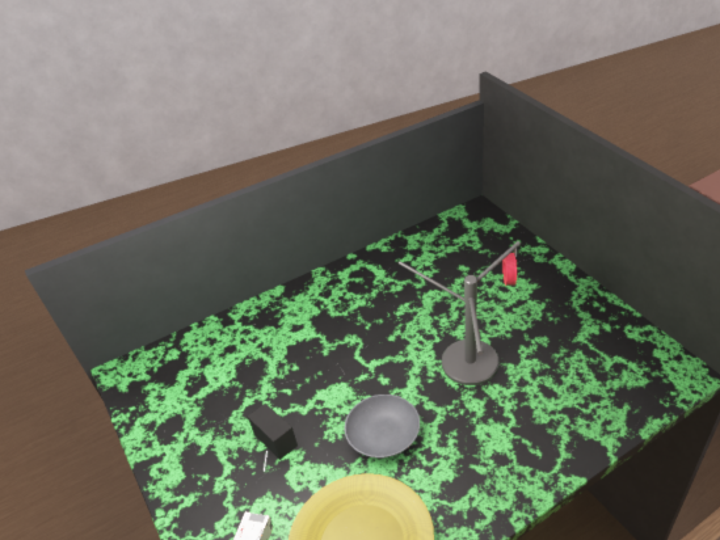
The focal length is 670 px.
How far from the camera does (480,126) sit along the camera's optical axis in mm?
1702

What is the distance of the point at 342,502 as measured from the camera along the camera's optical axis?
118.5 centimetres

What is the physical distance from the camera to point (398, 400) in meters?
1.315

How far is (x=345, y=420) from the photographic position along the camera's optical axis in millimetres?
1329

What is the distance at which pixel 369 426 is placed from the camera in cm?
130.5

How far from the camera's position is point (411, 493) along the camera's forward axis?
1167 millimetres

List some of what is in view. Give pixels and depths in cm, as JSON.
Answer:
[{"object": "bowl", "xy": [382, 426], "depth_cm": 130.1}]

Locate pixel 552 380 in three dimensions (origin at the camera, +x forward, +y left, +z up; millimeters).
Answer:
(1338, -398, -229)

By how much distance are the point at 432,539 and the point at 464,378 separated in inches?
14.01

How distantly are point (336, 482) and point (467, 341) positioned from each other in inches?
14.88

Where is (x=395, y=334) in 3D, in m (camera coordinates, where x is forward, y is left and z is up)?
(1.486, -0.080, -0.145)

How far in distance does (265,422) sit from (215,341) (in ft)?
1.066

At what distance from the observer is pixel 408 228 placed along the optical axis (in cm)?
176.6

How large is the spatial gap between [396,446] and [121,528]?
1242mm

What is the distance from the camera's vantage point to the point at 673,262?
1.294 metres
